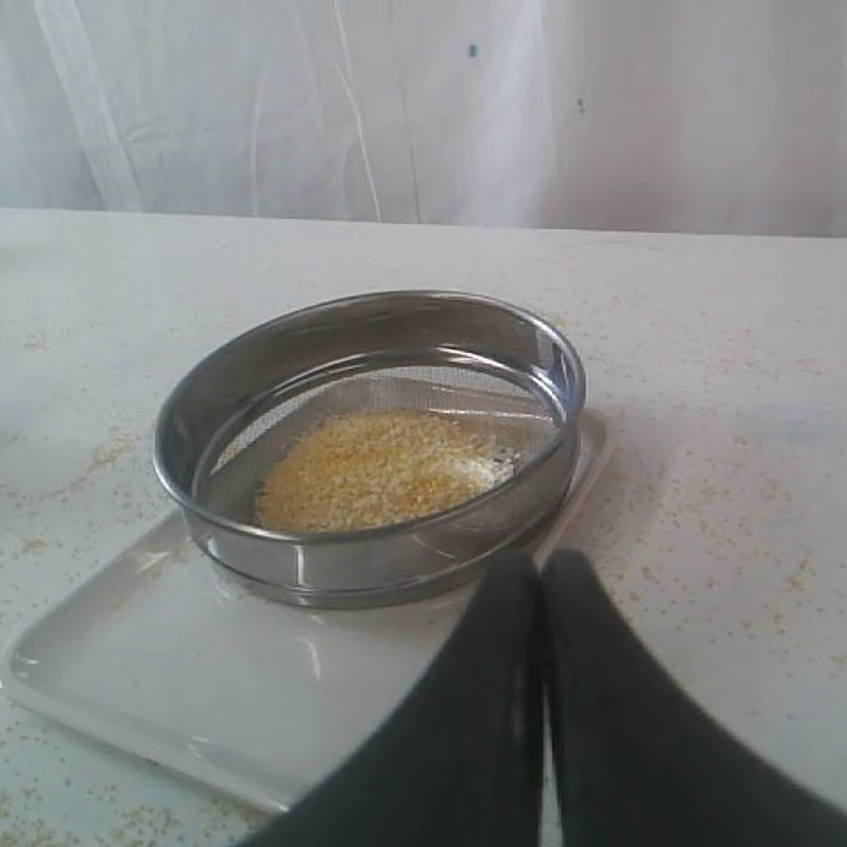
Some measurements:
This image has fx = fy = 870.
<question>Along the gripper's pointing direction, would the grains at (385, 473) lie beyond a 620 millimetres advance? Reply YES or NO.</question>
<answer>NO</answer>
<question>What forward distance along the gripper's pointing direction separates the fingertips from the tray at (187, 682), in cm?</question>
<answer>19 centimetres</answer>
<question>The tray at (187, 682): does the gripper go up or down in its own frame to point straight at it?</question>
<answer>down</answer>
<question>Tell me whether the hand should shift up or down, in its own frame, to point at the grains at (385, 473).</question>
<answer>down</answer>
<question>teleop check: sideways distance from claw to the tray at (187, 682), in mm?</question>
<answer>left 132 millimetres</answer>
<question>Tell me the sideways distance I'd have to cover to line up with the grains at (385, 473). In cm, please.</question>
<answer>left 7 centimetres</answer>
